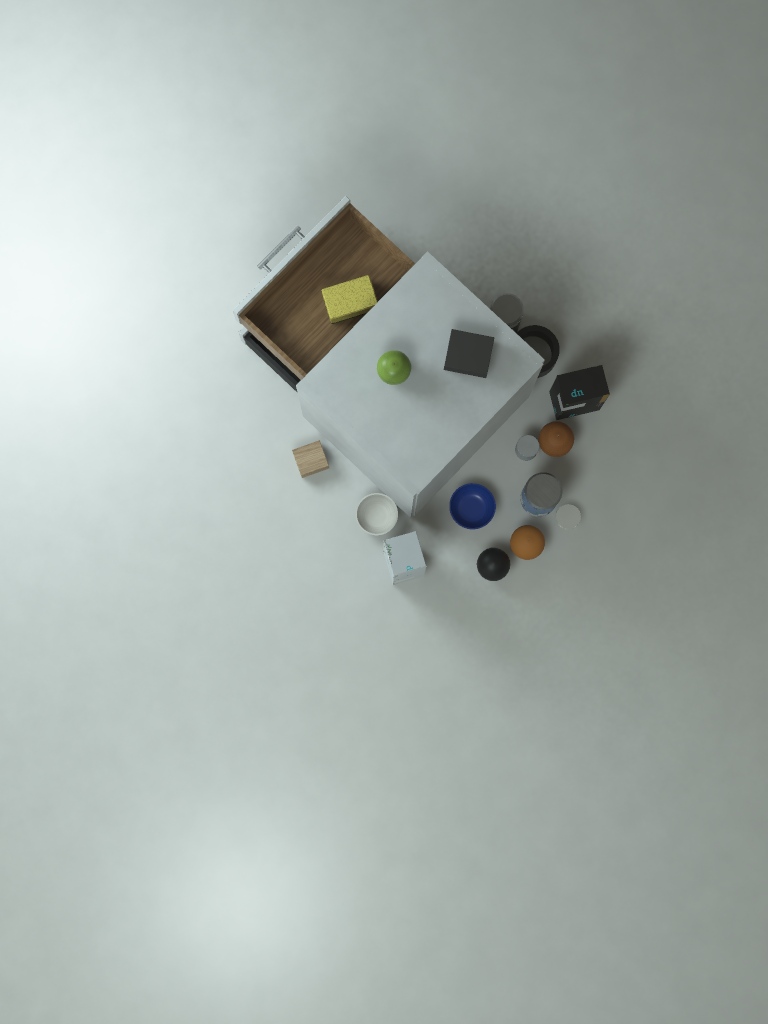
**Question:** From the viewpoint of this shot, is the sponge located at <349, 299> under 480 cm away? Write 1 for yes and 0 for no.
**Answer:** 1

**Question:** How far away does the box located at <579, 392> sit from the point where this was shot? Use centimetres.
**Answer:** 338 cm

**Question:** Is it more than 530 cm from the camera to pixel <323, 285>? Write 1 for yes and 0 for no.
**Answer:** 0

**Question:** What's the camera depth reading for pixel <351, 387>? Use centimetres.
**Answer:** 323 cm

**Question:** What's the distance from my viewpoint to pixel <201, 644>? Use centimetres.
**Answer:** 347 cm

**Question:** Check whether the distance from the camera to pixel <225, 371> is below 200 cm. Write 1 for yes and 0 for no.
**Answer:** 0

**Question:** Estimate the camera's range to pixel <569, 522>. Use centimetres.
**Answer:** 349 cm

